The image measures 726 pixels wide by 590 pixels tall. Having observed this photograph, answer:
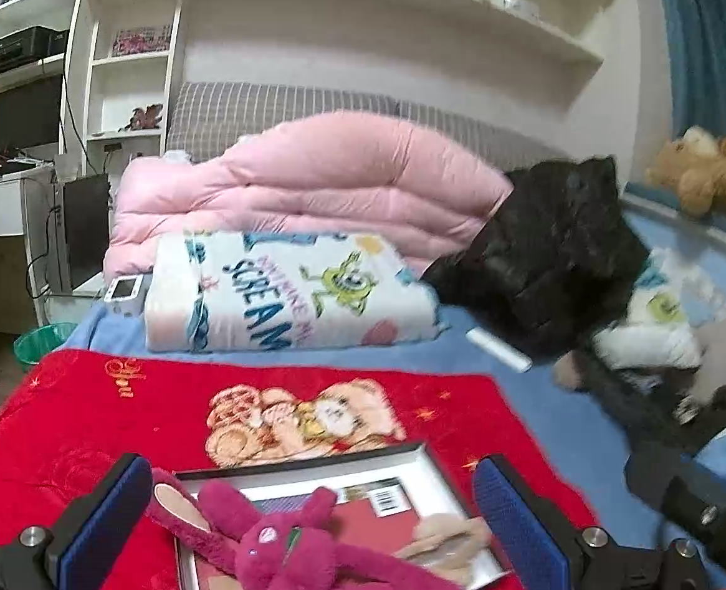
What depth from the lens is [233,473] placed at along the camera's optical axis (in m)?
0.362

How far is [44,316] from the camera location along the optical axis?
36.63 inches

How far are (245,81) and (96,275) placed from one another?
2.806 ft

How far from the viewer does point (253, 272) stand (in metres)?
0.754

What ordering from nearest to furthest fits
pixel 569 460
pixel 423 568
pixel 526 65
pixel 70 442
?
pixel 423 568
pixel 70 442
pixel 569 460
pixel 526 65

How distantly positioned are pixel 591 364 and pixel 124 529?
3.037 feet

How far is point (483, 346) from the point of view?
2.813ft

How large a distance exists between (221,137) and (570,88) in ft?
4.629

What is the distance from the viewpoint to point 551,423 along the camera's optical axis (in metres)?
0.627

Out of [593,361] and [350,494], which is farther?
[593,361]

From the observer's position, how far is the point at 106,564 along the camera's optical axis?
58 millimetres

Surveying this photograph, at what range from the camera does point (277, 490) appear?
38.2cm

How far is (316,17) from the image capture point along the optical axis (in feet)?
3.680

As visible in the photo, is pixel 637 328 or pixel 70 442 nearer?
pixel 70 442

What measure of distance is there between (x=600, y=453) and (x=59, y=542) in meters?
0.758

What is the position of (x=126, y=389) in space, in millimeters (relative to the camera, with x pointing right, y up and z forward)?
(-349, -134, 476)

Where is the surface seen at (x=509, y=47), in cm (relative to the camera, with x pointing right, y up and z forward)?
(62.3, 101.7, 123.5)

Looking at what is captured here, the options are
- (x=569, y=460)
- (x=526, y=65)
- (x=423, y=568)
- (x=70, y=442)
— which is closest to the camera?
(x=423, y=568)

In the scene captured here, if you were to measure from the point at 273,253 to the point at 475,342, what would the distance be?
1.665 feet

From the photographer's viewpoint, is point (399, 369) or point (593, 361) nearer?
point (399, 369)

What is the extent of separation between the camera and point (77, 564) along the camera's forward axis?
0.154ft

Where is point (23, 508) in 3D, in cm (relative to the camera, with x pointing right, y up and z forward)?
(-36.9, -22.6, 24.2)

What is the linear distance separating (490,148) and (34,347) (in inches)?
65.48
